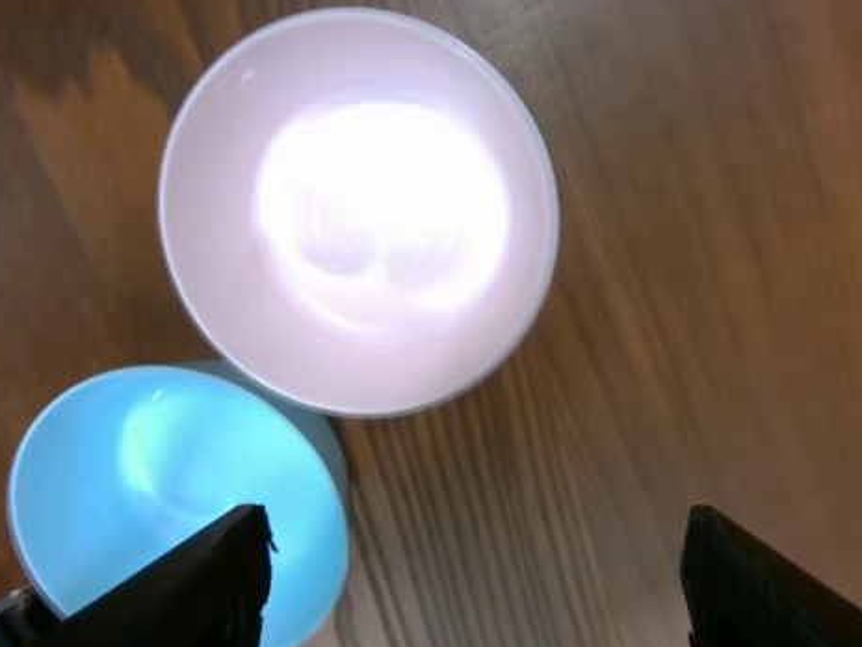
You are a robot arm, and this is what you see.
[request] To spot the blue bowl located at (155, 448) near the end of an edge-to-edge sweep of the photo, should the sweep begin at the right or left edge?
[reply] Right
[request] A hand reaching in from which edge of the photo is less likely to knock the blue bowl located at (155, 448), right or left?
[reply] Right
